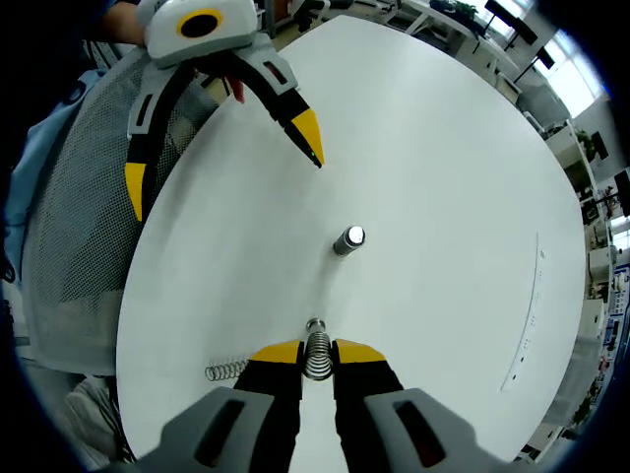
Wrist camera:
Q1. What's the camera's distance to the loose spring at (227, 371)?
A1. Somewhere near 16.8 centimeters.

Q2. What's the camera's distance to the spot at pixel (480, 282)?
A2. Somewhere near 20.5 centimeters.

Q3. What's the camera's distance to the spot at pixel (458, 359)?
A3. Somewhere near 18.7 centimeters.

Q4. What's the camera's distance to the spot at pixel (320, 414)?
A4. Somewhere near 16.9 centimeters.

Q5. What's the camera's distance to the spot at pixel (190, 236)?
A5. Somewhere near 19.1 centimeters.

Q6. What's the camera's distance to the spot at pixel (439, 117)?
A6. Somewhere near 24.5 centimeters.

